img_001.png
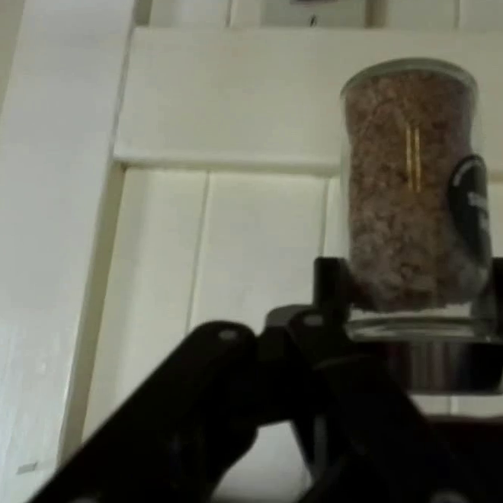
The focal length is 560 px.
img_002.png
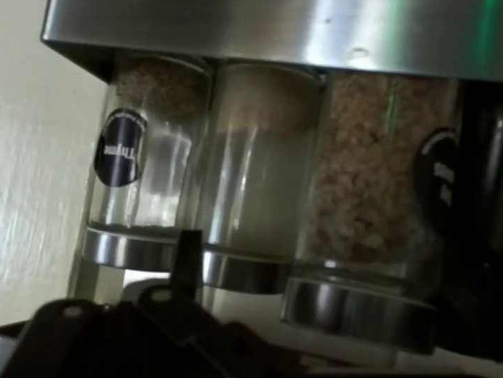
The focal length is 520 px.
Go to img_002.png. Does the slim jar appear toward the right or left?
left
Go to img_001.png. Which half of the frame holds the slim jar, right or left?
right
